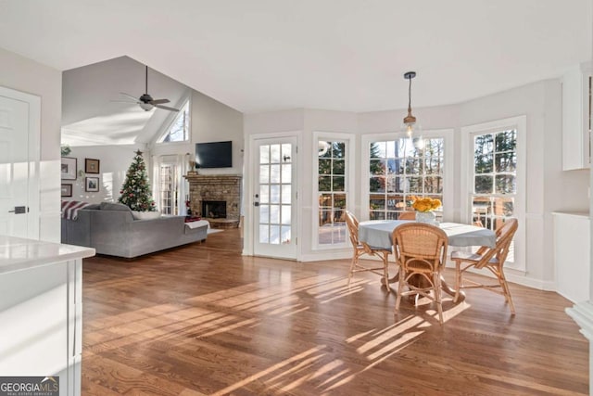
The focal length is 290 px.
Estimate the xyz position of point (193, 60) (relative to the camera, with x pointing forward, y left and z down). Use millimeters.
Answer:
(3174, 1137, -1509)

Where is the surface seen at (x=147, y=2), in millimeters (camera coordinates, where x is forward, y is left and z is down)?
(2166, 1117, -1468)

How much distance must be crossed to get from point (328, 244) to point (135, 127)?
7.78 m

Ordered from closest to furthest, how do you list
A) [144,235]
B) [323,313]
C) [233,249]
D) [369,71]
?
[323,313] → [369,71] → [144,235] → [233,249]

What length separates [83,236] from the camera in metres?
4.88

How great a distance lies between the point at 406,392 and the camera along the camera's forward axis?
1.63 meters

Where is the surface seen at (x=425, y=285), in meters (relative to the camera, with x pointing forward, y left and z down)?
(3.14, -1.41, 0.95)

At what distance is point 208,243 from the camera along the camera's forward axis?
6348 millimetres

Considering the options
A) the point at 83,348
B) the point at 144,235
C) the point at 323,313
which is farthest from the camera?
the point at 144,235

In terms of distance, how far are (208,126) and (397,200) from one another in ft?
23.1

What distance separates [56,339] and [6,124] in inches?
108

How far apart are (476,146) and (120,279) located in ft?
16.9

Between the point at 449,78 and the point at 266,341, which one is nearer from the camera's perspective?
the point at 266,341

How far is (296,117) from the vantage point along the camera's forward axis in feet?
15.4

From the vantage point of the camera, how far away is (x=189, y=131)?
32.1 ft

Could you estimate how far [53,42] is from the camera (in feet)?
8.70

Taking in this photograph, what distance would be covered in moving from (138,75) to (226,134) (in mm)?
2848

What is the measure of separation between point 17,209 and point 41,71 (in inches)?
56.9

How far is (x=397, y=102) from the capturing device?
4.30 metres

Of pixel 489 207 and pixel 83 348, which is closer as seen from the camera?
pixel 83 348

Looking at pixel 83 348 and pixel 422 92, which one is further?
pixel 422 92

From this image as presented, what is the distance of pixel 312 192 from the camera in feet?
15.5

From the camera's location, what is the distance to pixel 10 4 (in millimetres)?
2141
